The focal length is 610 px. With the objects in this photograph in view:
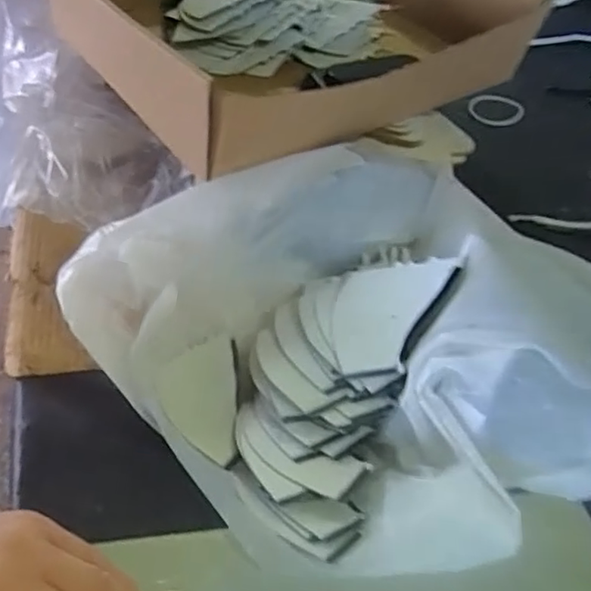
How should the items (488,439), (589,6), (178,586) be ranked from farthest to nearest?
(589,6), (488,439), (178,586)

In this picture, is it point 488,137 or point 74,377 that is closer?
point 74,377

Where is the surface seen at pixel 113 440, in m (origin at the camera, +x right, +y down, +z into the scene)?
(-0.117, 0.091, 0.374)

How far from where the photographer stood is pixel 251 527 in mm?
323

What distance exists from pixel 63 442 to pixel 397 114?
340 millimetres

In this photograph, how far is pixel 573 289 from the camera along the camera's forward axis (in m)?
0.394

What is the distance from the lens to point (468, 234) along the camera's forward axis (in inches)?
15.47

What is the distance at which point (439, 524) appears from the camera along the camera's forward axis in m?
0.322

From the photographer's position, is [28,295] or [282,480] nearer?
[282,480]

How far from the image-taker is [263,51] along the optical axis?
1.673 ft

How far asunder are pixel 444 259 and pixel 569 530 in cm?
15.6

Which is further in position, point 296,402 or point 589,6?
point 589,6

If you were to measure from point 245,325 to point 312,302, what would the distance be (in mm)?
50

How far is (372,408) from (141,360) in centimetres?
14.2

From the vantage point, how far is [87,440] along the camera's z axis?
14.57 inches

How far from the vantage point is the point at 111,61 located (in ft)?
1.449

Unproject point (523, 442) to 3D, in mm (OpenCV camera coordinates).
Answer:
(108, 72, 342)

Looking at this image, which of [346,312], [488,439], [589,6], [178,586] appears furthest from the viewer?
[589,6]

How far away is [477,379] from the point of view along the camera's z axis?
13.71 inches

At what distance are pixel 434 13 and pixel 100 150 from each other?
1.055ft

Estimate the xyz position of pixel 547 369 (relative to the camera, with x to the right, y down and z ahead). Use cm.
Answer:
(11.6, 3.4, 33.3)

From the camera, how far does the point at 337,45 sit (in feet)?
1.782

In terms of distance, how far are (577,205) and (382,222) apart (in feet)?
0.759
